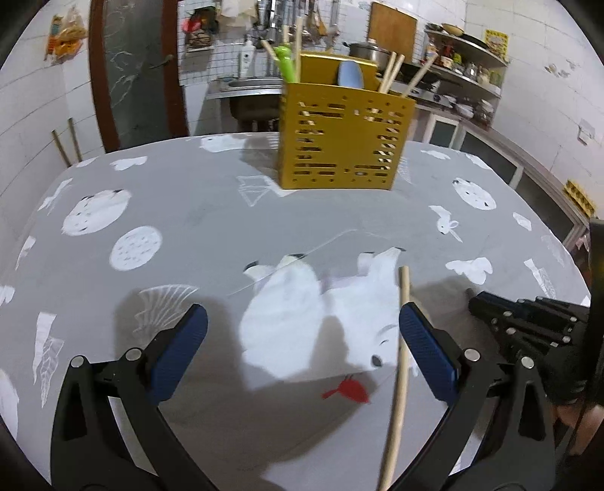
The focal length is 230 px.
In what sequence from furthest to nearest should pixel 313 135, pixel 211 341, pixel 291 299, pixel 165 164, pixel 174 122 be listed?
1. pixel 174 122
2. pixel 165 164
3. pixel 313 135
4. pixel 291 299
5. pixel 211 341

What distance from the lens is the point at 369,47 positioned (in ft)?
2.90

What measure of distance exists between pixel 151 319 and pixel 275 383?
10.5 cm

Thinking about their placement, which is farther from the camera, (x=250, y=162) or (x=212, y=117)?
(x=212, y=117)

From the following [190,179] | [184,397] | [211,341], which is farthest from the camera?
[190,179]

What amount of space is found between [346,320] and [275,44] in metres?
1.47

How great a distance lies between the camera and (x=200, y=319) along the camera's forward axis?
3.92 inches

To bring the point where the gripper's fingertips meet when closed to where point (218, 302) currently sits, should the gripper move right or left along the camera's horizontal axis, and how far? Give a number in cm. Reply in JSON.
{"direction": "left", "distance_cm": 6.3}

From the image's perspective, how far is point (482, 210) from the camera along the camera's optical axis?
0.30 m

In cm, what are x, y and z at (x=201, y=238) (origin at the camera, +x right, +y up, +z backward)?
(-9.6, 0.3, -20.8)

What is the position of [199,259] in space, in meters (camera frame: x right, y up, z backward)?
(-0.090, -0.016, -0.191)

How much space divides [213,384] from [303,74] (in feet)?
1.08

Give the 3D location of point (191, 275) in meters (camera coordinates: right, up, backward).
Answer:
(-0.092, -0.029, -0.179)

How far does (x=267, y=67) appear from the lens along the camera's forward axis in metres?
1.12

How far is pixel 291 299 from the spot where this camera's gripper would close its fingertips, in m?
0.04

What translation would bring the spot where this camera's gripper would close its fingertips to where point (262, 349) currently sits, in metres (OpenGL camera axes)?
(-0.026, -0.038, -0.012)

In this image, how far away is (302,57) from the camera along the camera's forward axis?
0.23 metres

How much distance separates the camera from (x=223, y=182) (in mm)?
273

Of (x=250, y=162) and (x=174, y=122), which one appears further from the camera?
(x=174, y=122)

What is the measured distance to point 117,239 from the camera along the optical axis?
0.19 metres

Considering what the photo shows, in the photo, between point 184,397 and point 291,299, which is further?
point 291,299

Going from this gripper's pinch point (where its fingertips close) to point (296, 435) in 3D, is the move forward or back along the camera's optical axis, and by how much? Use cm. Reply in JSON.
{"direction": "back", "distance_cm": 2.7}

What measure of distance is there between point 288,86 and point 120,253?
0.23m

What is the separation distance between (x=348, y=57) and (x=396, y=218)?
22.3 centimetres

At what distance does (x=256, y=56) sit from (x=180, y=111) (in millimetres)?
582

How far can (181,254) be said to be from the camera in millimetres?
192

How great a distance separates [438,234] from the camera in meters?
0.24
